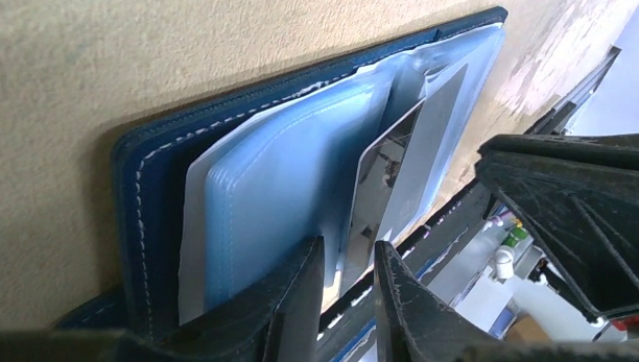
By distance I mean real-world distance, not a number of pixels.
Query: How far is the point at (455, 79) away from the point at (114, 214)?
Result: 11.0 cm
Query: Distance of the point at (554, 14) from the lens?
Result: 23.9 cm
Query: The point at (114, 214) — depth?
Result: 8.5 cm
Query: Estimate the distance that separates the point at (235, 15) and the point at (94, 14).
Result: 2.3 cm
Query: which one is more distant the point at (455, 79) or the point at (235, 15)
Result: the point at (455, 79)
Query: Distance from camera to the point at (285, 315): does it exceed 3.8 cm?
Result: yep
